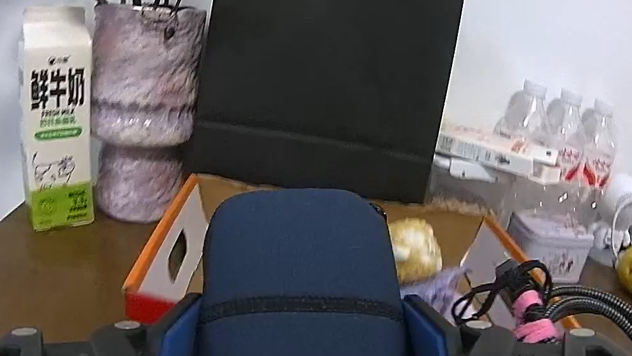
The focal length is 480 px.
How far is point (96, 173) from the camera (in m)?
0.523
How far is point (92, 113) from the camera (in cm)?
46.2
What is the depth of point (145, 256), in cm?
31.5
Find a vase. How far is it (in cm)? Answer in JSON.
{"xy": [146, 49], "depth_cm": 43.5}
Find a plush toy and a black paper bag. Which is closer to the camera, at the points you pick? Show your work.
Plush toy: pixel (414, 245), depth: about 36.3 cm
Black paper bag: pixel (330, 49), depth: about 45.6 cm
Compare the depths: 36.3 < 45.6
Closer to the camera: plush toy
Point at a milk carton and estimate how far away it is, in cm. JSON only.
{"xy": [58, 41], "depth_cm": 40.7}
